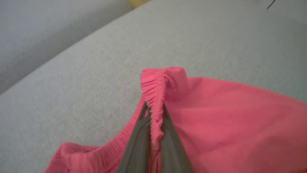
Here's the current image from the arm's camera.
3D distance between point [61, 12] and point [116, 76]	15 inches
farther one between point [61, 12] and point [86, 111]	point [61, 12]
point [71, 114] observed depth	5 inches
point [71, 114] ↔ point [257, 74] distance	10 inches
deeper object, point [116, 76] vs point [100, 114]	point [116, 76]
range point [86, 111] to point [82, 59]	4 inches
